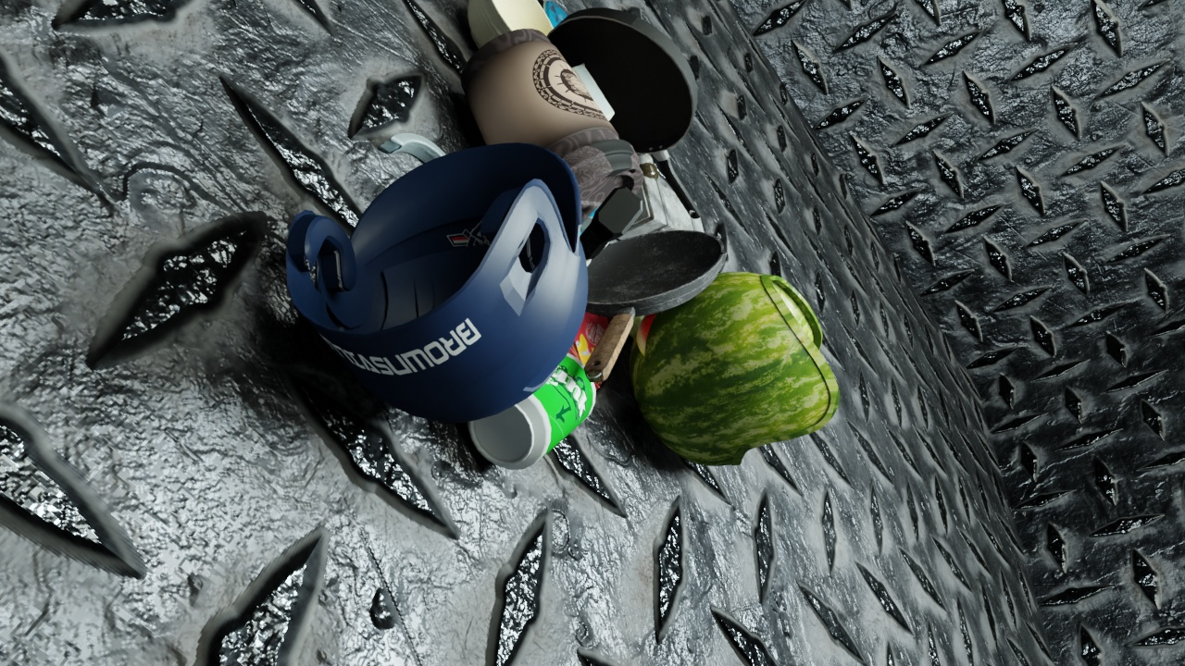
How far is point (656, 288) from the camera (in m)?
0.968
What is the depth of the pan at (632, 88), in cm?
118.0
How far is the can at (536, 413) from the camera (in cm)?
85.8
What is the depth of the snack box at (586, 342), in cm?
107.2
